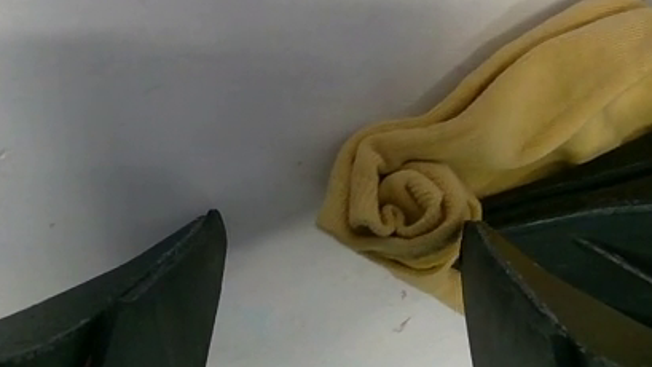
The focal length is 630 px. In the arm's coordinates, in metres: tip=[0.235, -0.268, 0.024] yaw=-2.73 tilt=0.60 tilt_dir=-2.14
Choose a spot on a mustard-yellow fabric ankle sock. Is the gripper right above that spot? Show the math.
Mustard-yellow fabric ankle sock: at (597, 74)
Spot straight below the gripper: (330, 218)
Error right in the picture ~ 0.072 m
Error up in the picture ~ 0.027 m
Picture right, in the arm's axes = (cos(yaw), sin(yaw)) = (cos(-2.73), sin(-2.73)) = (-0.916, -0.400)
Picture up, in the arm's axes = (-sin(yaw), cos(yaw)) = (0.400, -0.916)
Move = error right * picture right + error up * picture up = 0.072 * (-0.916, -0.400) + 0.027 * (0.400, -0.916) = (-0.055, -0.054) m
Target = tip + move = (0.235, -0.268) + (-0.055, -0.054) = (0.180, -0.322) m
Length of the move = sqrt((-0.055)**2 + (-0.054)**2) = 0.077 m
Lined up (within 0.02 m)? 0.077 >= 0.02, so no
